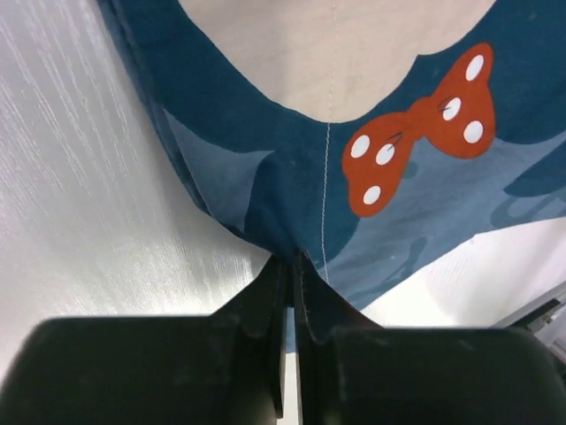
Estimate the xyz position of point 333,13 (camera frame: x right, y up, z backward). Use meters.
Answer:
(0.013, 0.054, -0.093)

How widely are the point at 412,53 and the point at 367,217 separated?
6.8 centimetres

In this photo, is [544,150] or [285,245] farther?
[544,150]

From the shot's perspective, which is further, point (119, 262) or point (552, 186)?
point (552, 186)

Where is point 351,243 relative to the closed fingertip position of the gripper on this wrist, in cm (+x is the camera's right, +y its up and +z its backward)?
(2.8, 0.6, -0.8)

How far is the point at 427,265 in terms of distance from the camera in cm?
21.2

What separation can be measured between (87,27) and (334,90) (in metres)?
0.067

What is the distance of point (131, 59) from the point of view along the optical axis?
3.03 inches

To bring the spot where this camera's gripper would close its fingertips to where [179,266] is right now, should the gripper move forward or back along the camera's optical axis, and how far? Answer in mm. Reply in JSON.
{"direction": "back", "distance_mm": 31}

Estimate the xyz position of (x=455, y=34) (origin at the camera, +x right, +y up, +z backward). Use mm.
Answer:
(57, 60, -115)

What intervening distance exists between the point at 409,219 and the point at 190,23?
0.129m

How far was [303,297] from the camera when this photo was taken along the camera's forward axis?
0.300 ft

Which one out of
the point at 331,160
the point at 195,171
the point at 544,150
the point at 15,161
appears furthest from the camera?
the point at 544,150

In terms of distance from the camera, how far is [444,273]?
9.29 inches

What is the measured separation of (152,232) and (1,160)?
0.041 meters

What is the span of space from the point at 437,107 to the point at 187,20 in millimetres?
97

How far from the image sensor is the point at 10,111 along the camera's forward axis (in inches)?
2.83

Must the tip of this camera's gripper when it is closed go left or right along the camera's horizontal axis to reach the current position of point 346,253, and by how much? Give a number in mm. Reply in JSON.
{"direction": "right", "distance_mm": 26}

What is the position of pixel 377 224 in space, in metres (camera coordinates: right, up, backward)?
(0.041, -0.005, -0.158)

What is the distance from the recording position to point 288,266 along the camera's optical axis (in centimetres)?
12.3

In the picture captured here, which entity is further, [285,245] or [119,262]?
[285,245]

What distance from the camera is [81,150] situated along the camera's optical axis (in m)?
0.083

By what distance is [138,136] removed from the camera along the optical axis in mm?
87

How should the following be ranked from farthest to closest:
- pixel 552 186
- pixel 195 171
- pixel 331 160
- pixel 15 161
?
1. pixel 552 186
2. pixel 331 160
3. pixel 195 171
4. pixel 15 161

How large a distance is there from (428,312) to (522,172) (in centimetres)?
13.0

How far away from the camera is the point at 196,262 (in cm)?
12.1

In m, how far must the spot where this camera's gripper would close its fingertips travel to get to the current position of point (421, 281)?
0.115
